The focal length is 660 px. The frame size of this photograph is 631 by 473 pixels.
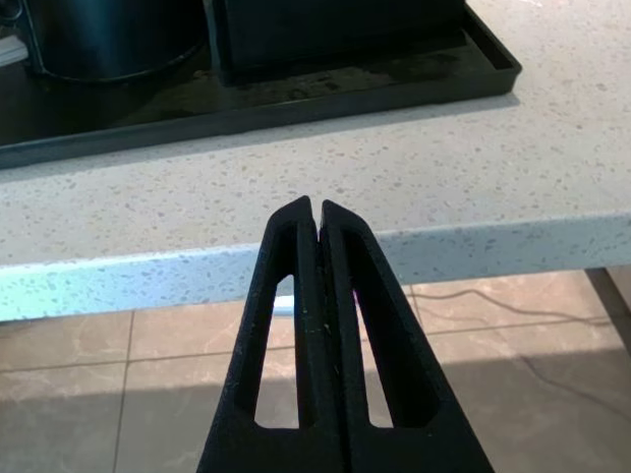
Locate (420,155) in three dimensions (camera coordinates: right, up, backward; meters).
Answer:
(0.059, 0.047, -0.384)

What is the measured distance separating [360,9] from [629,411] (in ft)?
3.433

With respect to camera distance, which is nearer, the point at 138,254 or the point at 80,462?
the point at 138,254

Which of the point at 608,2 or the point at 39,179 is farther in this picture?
the point at 608,2

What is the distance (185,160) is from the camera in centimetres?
38.7

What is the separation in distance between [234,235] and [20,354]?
120.7 cm

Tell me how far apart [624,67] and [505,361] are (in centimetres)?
93.8

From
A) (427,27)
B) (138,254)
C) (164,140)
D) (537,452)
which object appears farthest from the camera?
(537,452)

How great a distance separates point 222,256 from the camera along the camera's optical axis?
33.1 cm

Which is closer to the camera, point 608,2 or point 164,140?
point 164,140

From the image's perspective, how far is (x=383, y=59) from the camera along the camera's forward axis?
0.460 meters

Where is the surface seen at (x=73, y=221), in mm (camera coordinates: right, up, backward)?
(-132, 9, -349)

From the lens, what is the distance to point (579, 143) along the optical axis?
38.7 cm

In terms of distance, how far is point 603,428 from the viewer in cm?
120.1

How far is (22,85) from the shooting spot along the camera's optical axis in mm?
452

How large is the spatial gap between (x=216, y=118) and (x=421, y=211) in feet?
0.450

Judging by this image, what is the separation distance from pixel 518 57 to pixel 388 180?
161 mm

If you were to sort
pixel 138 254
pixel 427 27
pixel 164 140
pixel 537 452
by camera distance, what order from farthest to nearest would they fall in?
pixel 537 452, pixel 427 27, pixel 164 140, pixel 138 254

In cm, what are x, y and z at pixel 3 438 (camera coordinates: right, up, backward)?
(-60.6, -39.3, -121.9)

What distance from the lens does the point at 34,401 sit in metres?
1.277

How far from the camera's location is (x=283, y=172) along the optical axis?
14.83 inches

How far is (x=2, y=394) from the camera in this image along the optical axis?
4.230 feet

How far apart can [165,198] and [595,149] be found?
0.242 meters
